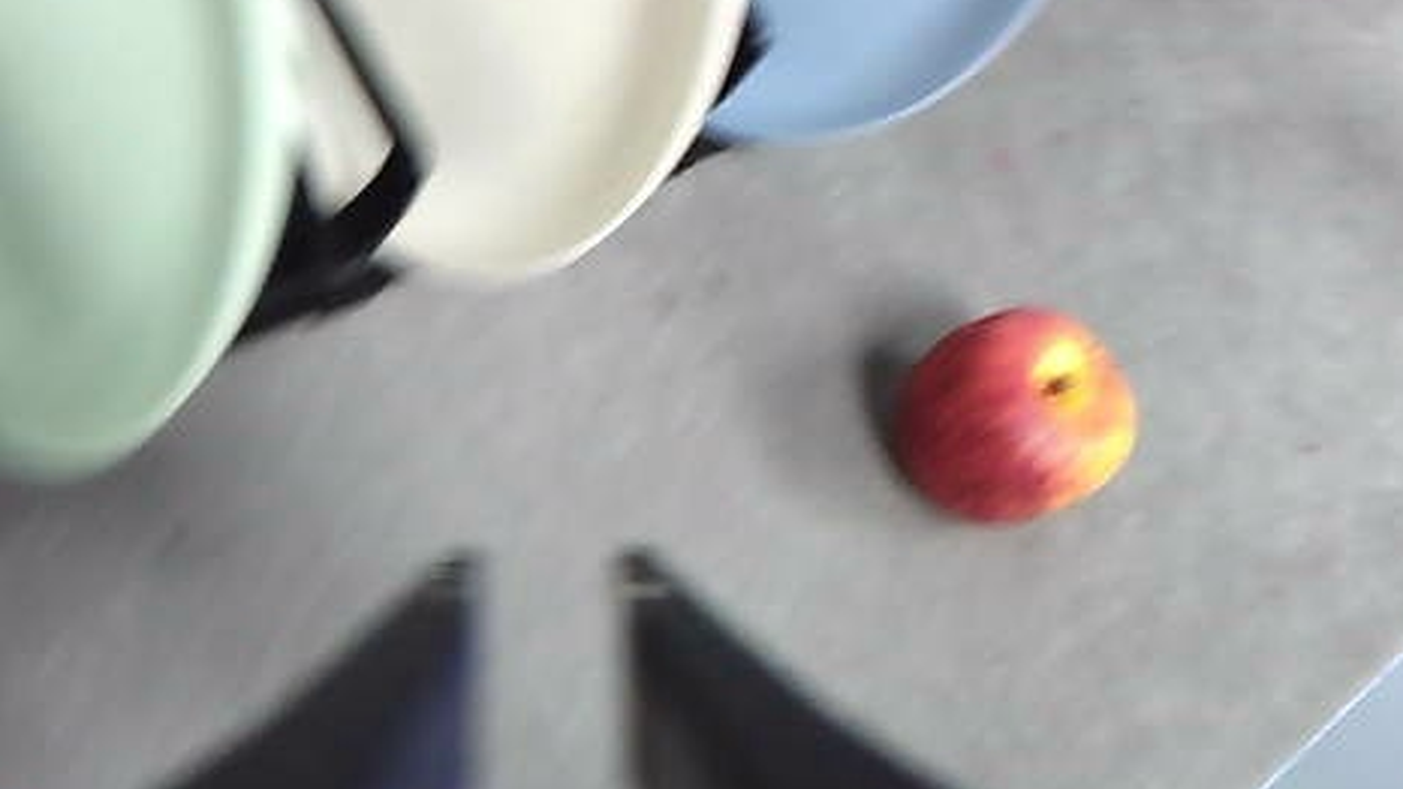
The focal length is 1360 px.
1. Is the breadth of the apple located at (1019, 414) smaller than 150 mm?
yep
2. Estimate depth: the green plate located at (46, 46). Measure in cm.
Maybe 35 cm.
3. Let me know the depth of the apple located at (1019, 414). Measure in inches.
The depth is 18 in.
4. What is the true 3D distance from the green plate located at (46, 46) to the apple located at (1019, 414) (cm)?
Approximately 32 cm.
